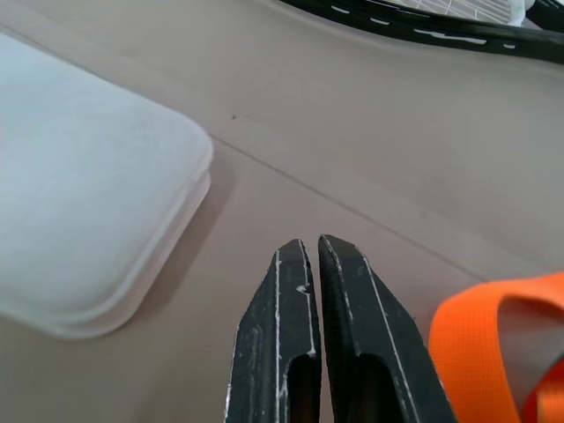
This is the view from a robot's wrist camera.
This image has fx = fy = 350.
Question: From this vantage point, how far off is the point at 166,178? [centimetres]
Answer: Around 13.8 centimetres.

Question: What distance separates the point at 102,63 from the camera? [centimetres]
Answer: Around 17.2 centimetres.

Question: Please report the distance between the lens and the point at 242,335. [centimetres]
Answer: Around 6.3 centimetres.

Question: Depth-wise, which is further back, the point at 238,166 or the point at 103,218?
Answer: The point at 238,166.

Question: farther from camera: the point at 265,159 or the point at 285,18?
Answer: The point at 285,18.

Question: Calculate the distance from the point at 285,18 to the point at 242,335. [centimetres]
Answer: Around 23.0 centimetres.

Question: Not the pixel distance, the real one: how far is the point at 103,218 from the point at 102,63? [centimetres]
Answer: Around 9.6 centimetres.

